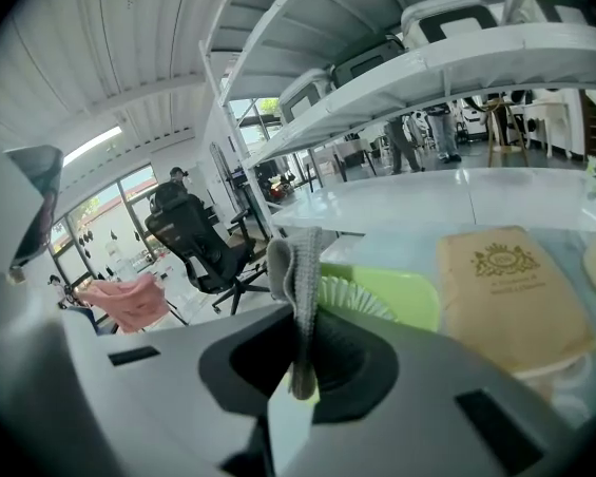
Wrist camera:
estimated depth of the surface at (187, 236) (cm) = 91.9
